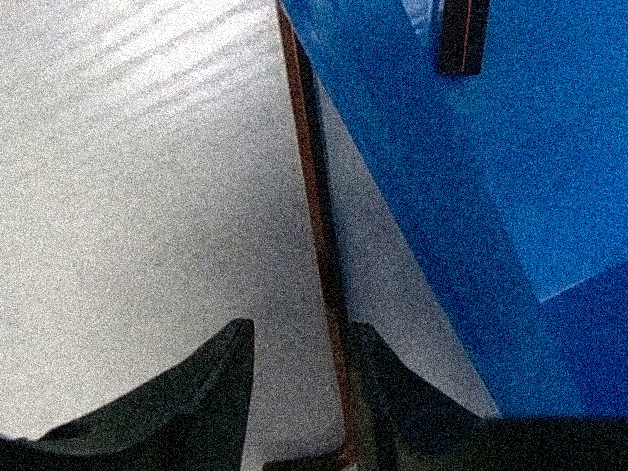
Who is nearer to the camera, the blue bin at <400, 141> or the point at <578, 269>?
blue bin at <400, 141>

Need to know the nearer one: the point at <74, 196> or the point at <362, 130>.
point at <362, 130>

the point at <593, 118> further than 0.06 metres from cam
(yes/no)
Yes.

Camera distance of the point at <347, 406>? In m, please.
0.166

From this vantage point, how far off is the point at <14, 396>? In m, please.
0.164

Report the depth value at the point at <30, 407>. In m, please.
0.165

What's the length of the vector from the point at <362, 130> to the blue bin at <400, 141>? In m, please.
0.006

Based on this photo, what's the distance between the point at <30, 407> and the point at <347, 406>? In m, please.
0.098

